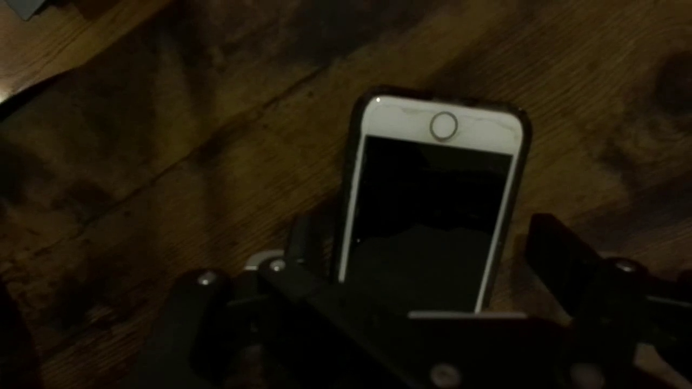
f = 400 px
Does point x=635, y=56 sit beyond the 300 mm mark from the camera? no
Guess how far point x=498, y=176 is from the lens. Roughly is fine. 159 mm
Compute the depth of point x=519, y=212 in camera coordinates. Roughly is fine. 174 mm
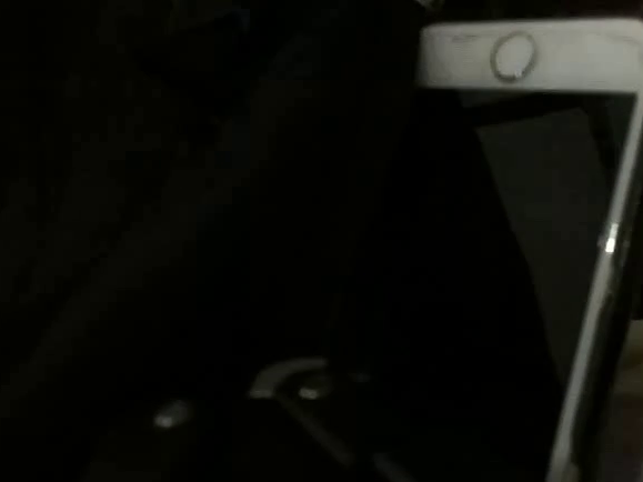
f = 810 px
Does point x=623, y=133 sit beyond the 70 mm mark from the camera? yes
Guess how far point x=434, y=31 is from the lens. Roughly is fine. 181 mm
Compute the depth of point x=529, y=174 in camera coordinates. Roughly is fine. 166 mm
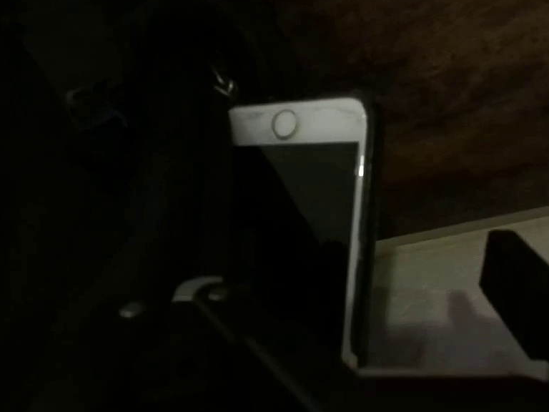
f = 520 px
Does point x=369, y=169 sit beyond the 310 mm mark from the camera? no
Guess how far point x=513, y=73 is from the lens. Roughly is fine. 281 mm
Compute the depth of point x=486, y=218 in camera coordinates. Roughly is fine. 336 mm
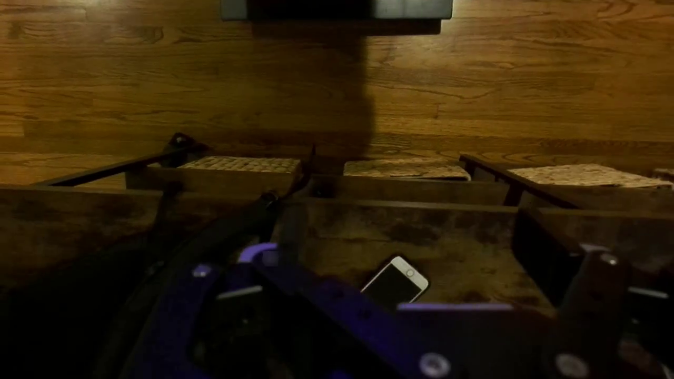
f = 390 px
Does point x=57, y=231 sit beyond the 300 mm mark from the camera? yes
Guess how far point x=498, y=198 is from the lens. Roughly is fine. 865 mm
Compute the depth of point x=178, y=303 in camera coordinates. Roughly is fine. 94 mm
